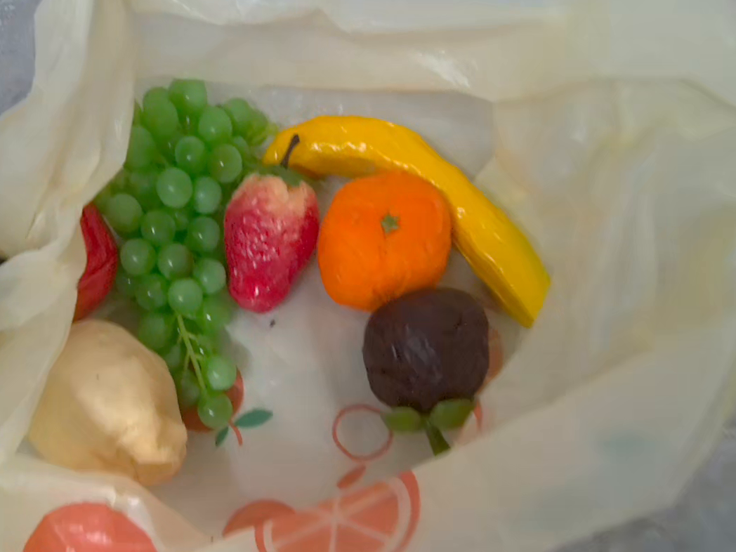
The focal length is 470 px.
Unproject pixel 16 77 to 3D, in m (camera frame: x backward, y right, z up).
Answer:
(-0.306, -0.247, 0.133)

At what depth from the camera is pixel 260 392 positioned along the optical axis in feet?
0.822

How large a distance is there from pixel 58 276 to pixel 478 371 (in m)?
0.183

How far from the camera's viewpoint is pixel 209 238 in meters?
0.244

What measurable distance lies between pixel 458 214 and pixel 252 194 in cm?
10.6

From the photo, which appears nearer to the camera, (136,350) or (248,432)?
(136,350)

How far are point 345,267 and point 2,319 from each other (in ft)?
0.496

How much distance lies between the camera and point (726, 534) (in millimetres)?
274

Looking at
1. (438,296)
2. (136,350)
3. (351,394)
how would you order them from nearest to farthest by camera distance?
(136,350)
(438,296)
(351,394)

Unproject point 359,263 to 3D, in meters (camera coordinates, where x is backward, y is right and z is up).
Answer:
(-0.236, -0.007, 0.004)

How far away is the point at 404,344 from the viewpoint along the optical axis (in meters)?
0.227

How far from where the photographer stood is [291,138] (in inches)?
10.60

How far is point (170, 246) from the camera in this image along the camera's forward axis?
22.9 centimetres

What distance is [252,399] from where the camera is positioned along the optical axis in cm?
24.8

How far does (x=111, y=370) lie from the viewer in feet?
0.632

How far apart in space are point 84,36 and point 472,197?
0.619 ft

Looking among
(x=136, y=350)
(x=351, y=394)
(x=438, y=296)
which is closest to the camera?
(x=136, y=350)

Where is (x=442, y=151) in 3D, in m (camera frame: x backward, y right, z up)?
(-0.303, 0.037, 0.063)

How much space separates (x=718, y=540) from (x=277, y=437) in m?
0.225

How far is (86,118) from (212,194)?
0.247 ft

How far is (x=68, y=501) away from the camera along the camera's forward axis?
0.514ft

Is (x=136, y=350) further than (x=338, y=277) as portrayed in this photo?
No
